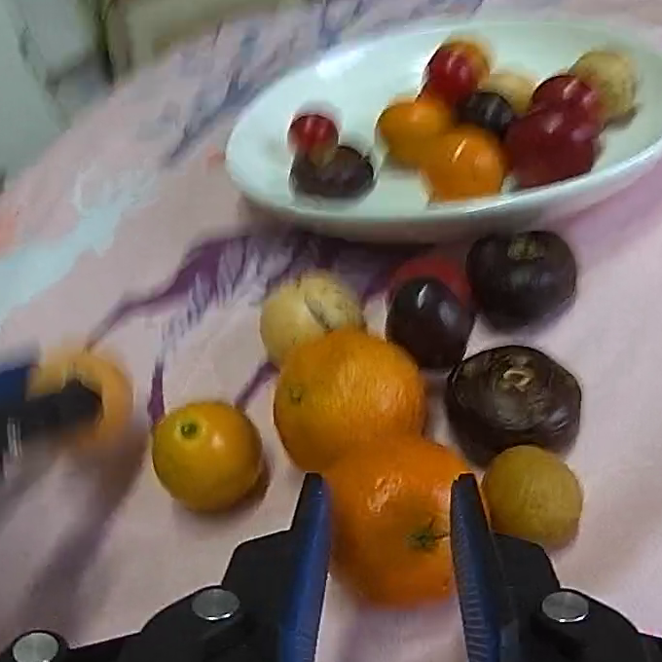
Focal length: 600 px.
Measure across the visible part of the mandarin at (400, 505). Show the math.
Real span: about 4.3 cm
Endpoints: (391, 435), (414, 606)
Apparent span = sqrt((414 - 391)^2 + (606 - 435)^2) = 173 px
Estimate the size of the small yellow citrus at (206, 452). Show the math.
Real span: about 3.7 cm
Endpoints: (184, 405), (233, 509)
Apparent span = sqrt((233 - 184)^2 + (509 - 405)^2) = 115 px
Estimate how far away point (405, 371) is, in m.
0.175
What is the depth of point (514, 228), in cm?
23.3
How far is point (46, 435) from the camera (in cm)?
16.6
